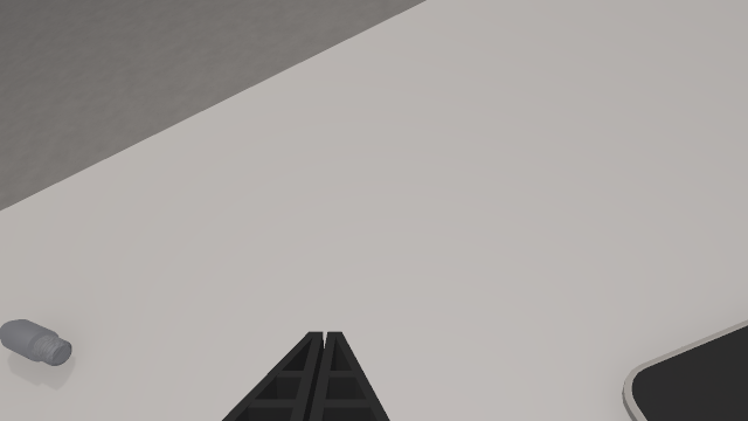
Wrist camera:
<question>Operator question: how far should I jog the arm left/right and up/down to center on the surface at (609, 222)?</question>
<answer>Right by 4.2 inches, up by 0.0 inches</answer>
<question>Give me the side offset to the plug, measured from the fingertips.</question>
<answer>Left by 5.7 inches</answer>
<question>If the end effector wanted to touch the surface at (683, 381), how should it shift along each of its own axes?</question>
<answer>Right by 4.2 inches, down by 1.2 inches, forward by 1.2 inches</answer>
<question>From the tips of the fingers, how far is it to the surface at (341, 308)?</question>
<answer>3.9 inches</answer>
